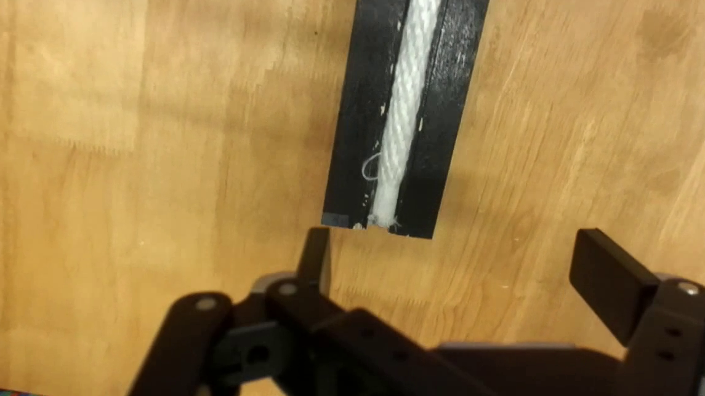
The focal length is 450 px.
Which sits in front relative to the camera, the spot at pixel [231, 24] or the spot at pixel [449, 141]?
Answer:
the spot at pixel [449, 141]
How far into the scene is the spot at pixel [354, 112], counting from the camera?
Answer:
25 centimetres
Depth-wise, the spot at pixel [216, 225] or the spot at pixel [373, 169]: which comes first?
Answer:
the spot at pixel [373, 169]
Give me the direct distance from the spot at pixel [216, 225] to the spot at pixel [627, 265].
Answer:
27 centimetres
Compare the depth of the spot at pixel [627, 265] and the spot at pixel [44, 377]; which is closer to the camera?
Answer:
the spot at pixel [627, 265]
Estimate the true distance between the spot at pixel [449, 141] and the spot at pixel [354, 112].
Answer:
6 centimetres
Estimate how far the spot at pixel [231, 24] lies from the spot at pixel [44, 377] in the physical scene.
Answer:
31 centimetres
